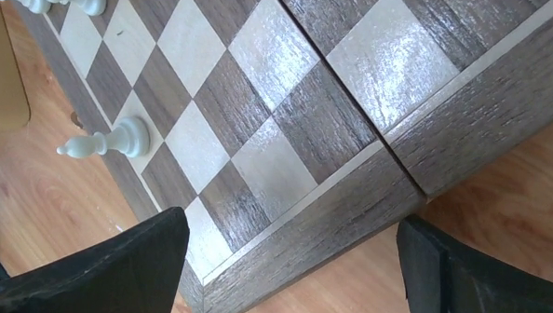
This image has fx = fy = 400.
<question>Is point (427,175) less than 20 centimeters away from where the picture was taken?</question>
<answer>Yes.</answer>
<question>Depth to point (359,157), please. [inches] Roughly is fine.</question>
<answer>5 inches.</answer>
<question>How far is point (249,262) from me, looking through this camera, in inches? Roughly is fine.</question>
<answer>7 inches.</answer>
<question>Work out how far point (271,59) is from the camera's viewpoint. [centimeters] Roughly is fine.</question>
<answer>15 centimeters.</answer>
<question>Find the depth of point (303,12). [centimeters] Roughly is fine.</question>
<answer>14 centimeters.</answer>
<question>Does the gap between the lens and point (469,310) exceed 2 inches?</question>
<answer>Yes.</answer>
